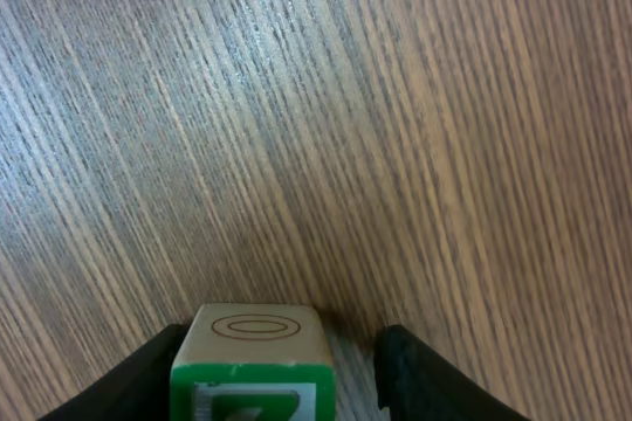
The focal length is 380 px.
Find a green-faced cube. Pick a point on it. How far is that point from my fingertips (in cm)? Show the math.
Where the fingertips would meet: at (284, 345), depth ~ 9.5 cm
Green-faced cube: at (253, 373), depth ~ 6.8 cm
Ahead = object depth - fingertip depth = 6.8 - 9.5 = -2.7 cm
Right of the fingertips ~ -0.5 cm
Down from the fingertips ~ -0.4 cm
Distance = sqrt(ahead**2 + right**2 + down**2) = sqrt((-2.7)**2 + (-0.5)**2 + (-0.4)**2) = 2.8 cm
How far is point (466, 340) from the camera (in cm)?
10.2
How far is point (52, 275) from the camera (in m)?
0.10
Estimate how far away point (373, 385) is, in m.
0.10
